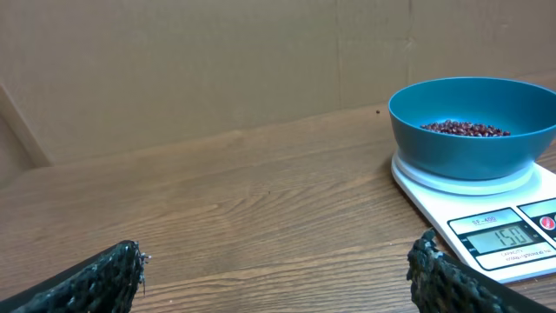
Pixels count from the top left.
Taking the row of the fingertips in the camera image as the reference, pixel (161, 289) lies below it.
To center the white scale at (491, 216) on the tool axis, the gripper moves 208 millimeters to the right and 100 millimeters down.
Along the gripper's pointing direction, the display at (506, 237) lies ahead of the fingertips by 128 millimeters.
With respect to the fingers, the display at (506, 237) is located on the right.
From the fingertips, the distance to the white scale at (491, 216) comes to 276 millimeters.
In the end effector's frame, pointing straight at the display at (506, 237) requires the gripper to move down.
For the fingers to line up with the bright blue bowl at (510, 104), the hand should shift 285 millimeters to the right.
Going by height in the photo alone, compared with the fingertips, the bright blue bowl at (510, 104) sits higher.
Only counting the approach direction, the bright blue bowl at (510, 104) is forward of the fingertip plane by 268 millimeters.
